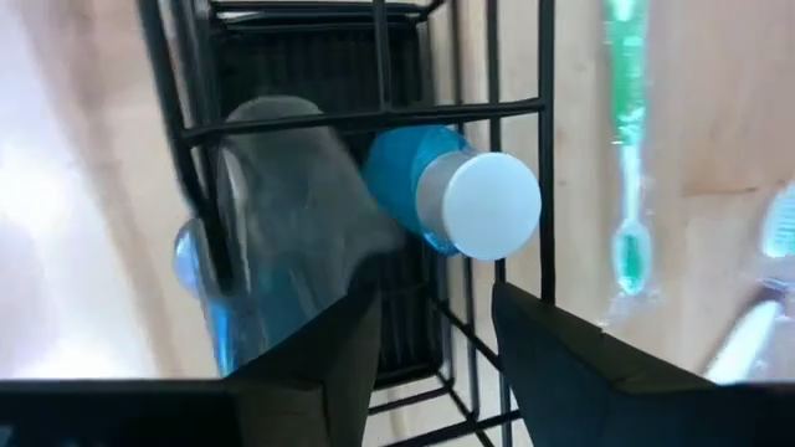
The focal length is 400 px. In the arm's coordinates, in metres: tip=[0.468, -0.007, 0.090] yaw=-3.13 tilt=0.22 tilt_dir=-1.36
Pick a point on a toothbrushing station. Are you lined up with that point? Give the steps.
Toothbrushing station: pixel (311, 75)
Where the gripper would land: (429, 240)
Offset right in the picture ≈ -0.055 m
Offset up in the picture ≈ 0.080 m
Picture right, in the arm's axes = (cos(yaw), sin(yaw)) = (cos(-3.13), sin(-3.13)) = (-1.000, -0.012)
Picture up, in the arm's axes = (-sin(yaw), cos(yaw)) = (0.012, -1.000)
Move = offset right × picture right + offset up × picture up = -0.055 × (-1.000, -0.012) + 0.080 × (0.012, -1.000) = (0.056, -0.079) m
Target = tip + move = (0.468, -0.007) + (0.056, -0.079) = (0.524, -0.086) m
Distance to move = √(0.056² + (-0.079)²) = 0.097 m
Lined up (within 0.02 m)? 0.097 ≥ 0.02, so no
